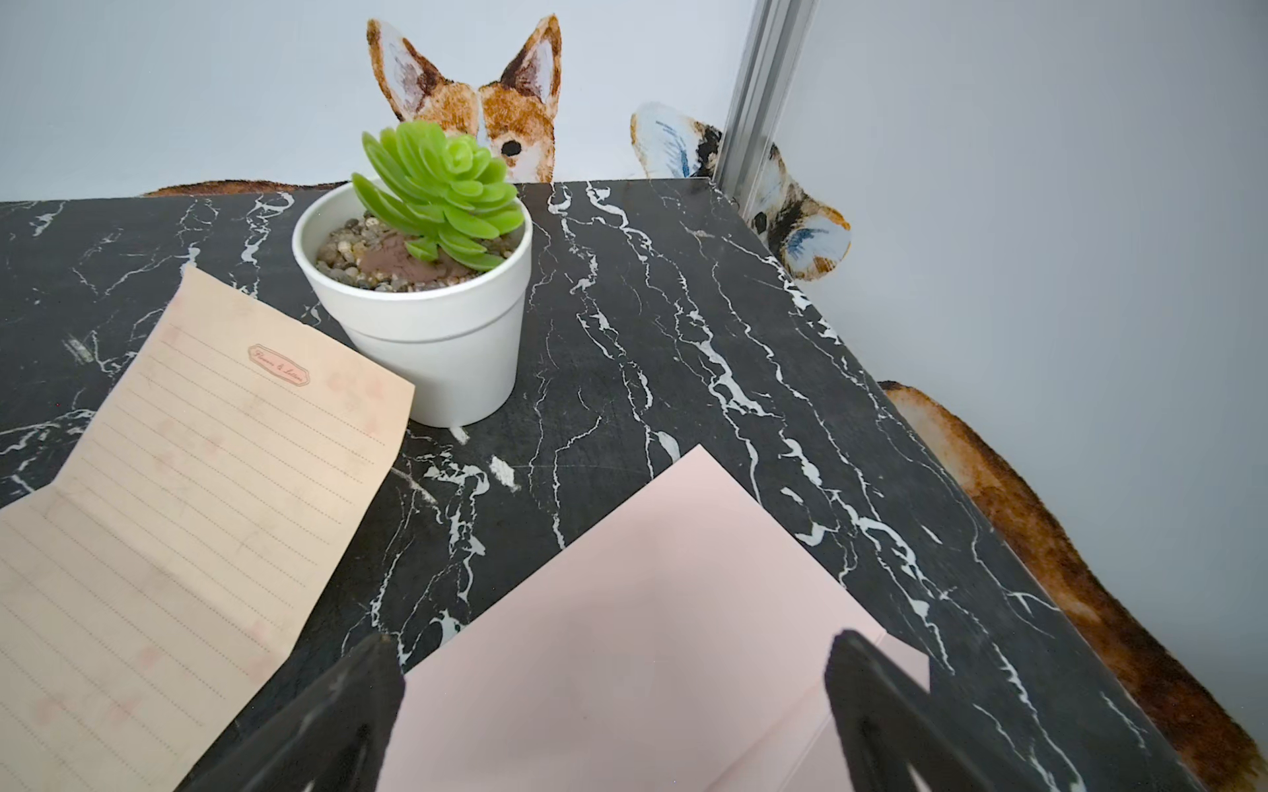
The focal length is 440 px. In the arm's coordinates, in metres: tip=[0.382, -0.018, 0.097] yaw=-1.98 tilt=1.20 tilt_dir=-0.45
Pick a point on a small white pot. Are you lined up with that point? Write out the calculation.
Small white pot: pixel (424, 344)
Going straight down, the gripper lands at: (595, 723)
Offset right in the image ≈ -0.073 m
Offset up in the image ≈ 0.103 m
Image right, in the arm's axes = (cos(yaw), sin(yaw)) = (cos(-1.98), sin(-1.98)) = (-0.398, -0.917)
Image up, in the arm's axes = (-sin(yaw), cos(yaw)) = (0.917, -0.398)
Move = offset right × image right + offset up × image up = -0.073 × (-0.398, -0.917) + 0.103 × (0.917, -0.398) = (0.124, 0.026) m
Target = tip + move = (0.382, -0.018) + (0.124, 0.026) = (0.506, 0.008) m
Distance to move = √(0.124² + 0.026²) = 0.127 m
Lined up (within 0.02 m)? 0.127 ≥ 0.02, so no
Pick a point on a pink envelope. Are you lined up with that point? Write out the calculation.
Pink envelope: pixel (618, 603)
Going straight down, the gripper lands at: (595, 723)
Offset right in the image ≈ 0.008 m
Offset up in the image ≈ 0.039 m
Image right, in the arm's axes = (cos(yaw), sin(yaw)) = (cos(-1.98), sin(-1.98)) = (-0.398, -0.917)
Image up, in the arm's axes = (-sin(yaw), cos(yaw)) = (0.917, -0.398)
Move = offset right × image right + offset up × image up = 0.008 × (-0.398, -0.917) + 0.039 × (0.917, -0.398) = (0.033, -0.023) m
Target = tip + move = (0.382, -0.018) + (0.033, -0.023) = (0.415, -0.041) m
Distance to move = √(0.033² + (-0.023)²) = 0.040 m
Lined up (within 0.02 m)? 0.040 ≥ 0.02, so no
